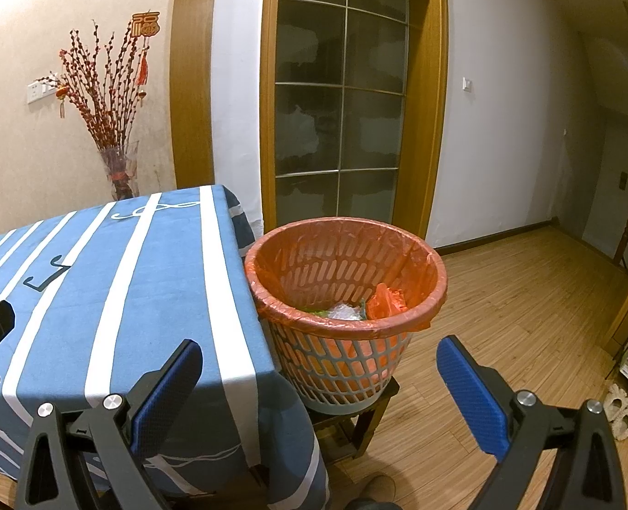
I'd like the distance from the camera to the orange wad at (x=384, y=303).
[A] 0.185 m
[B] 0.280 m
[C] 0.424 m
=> C
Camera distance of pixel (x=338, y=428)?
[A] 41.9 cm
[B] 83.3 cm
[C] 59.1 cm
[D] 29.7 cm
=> B
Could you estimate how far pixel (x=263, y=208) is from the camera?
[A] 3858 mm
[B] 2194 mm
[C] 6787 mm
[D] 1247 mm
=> D
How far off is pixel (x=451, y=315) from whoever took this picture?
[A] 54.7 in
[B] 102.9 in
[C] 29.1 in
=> A
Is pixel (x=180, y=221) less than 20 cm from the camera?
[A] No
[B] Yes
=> A
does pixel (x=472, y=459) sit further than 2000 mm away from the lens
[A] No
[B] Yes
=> A
